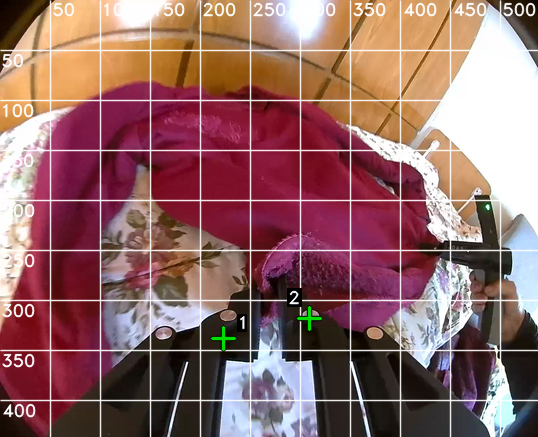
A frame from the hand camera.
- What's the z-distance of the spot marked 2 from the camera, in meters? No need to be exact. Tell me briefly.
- Roughly 0.07m.
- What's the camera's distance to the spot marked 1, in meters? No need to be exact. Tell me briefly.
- Around 0.07m.
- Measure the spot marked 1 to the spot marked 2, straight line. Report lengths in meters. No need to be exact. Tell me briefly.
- approx 0.03m
